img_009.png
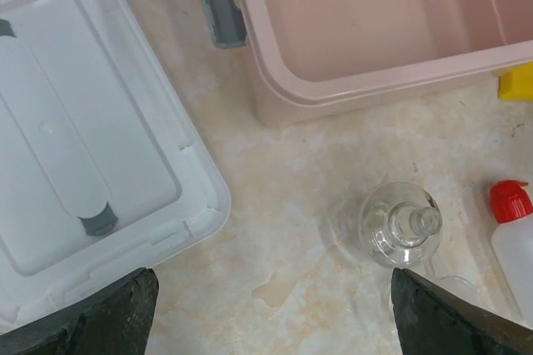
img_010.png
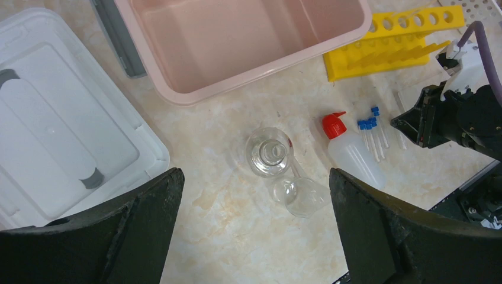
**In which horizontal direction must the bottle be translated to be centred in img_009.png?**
left

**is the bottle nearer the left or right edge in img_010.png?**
right

